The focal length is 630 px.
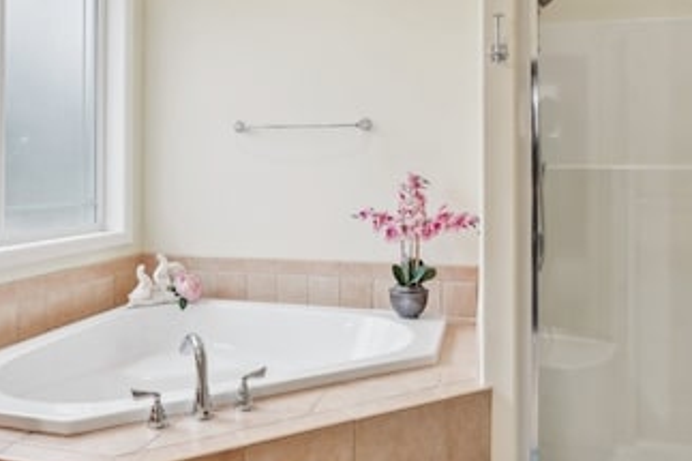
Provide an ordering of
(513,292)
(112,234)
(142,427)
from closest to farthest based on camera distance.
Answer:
(142,427) < (513,292) < (112,234)

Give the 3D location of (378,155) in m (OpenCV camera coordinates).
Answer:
(0.14, -0.34, 2.81)

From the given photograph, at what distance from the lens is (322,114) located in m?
2.84

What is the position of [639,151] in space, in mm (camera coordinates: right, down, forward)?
(1039, -291, 2276)

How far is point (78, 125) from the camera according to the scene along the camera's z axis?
2.79m

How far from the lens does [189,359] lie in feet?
8.88

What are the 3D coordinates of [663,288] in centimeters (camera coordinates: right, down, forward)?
(114, 20, 237)

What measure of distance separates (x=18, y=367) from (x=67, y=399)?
255 millimetres

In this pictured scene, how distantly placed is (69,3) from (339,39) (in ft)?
3.97

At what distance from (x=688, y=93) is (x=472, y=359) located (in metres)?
1.20

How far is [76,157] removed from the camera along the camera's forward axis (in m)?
2.79

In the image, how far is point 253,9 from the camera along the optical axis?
2.85m

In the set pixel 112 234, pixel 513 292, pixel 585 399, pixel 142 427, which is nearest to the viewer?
pixel 142 427

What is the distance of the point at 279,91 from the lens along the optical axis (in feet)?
9.41

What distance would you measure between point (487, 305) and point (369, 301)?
3.09 feet

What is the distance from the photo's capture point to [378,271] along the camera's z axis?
2836mm

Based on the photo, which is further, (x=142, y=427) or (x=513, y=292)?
(x=513, y=292)

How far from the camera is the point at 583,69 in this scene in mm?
2207

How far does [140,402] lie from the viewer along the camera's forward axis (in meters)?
1.70

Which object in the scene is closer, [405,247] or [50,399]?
[50,399]

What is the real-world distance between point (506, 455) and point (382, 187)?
124cm

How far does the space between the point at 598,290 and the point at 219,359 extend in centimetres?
153

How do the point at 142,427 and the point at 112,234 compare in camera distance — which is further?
the point at 112,234
